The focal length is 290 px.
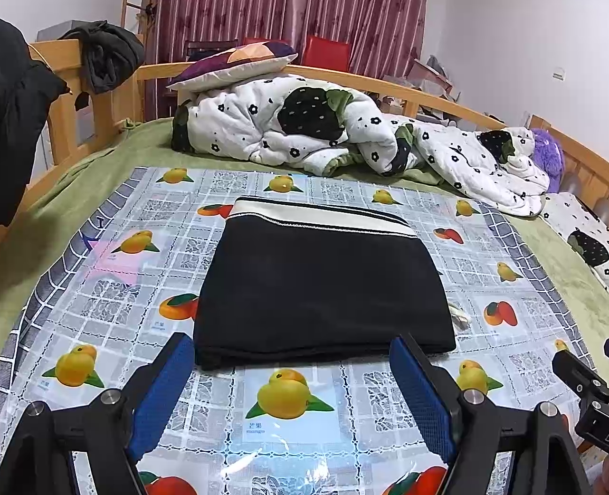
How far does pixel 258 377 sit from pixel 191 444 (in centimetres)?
10.3

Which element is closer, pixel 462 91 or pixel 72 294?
pixel 72 294

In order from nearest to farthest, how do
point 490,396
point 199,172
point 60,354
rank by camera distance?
point 60,354, point 490,396, point 199,172

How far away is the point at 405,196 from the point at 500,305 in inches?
14.73

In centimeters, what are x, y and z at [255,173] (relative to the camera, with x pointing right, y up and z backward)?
(-11.3, 17.2, -65.8)

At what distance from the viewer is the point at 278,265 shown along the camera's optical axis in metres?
0.39

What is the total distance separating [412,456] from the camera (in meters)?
0.23

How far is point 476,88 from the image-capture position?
5.506 ft

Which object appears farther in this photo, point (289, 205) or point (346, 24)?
point (346, 24)

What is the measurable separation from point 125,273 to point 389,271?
0.39 metres

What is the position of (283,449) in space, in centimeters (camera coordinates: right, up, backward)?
(-1.8, -18.6, -22.3)

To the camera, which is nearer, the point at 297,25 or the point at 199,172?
the point at 199,172

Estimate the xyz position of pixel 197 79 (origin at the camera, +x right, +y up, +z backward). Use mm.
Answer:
(-281, 459, -659)

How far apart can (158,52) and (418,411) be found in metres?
2.62

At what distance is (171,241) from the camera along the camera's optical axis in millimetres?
447

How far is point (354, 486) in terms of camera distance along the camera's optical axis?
200 mm

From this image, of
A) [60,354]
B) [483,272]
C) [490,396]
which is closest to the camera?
[60,354]

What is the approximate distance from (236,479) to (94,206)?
561mm

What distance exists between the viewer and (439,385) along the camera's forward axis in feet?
0.26

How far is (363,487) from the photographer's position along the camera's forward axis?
200mm

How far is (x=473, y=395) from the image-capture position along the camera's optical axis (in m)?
0.07

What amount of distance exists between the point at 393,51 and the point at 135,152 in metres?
2.35

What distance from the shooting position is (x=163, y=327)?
1.040 ft
